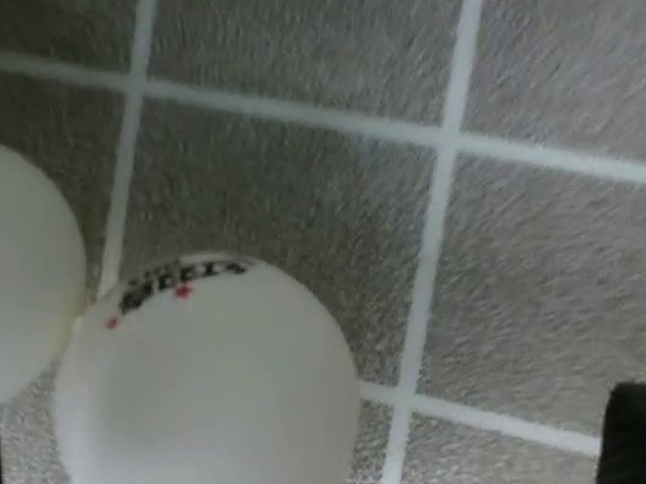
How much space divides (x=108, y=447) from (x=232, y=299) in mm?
25

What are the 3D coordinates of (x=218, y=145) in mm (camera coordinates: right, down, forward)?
(-16, -15, 172)

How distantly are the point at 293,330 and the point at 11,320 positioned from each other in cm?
3.9

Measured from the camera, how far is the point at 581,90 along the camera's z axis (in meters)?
0.16

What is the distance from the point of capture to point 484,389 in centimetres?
17.0

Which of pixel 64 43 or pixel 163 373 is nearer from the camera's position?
pixel 163 373

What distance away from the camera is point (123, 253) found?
177mm

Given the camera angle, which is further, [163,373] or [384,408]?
[384,408]

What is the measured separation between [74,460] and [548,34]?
0.09 m

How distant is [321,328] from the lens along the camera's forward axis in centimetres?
15.0

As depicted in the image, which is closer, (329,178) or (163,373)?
(163,373)

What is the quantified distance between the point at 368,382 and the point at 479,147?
0.132ft

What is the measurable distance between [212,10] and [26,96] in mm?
34

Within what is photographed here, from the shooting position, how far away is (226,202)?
17.3cm

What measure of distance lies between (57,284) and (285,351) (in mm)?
35

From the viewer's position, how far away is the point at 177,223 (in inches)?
6.89

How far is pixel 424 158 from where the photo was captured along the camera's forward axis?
16.6 cm

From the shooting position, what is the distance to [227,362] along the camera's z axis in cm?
14.3

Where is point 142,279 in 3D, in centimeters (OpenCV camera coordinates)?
(-2.4, 0.5, 15.0)

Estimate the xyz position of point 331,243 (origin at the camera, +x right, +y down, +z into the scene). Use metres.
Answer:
(0.001, 0.000, 0.171)

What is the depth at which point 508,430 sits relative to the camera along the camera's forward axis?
0.559 feet
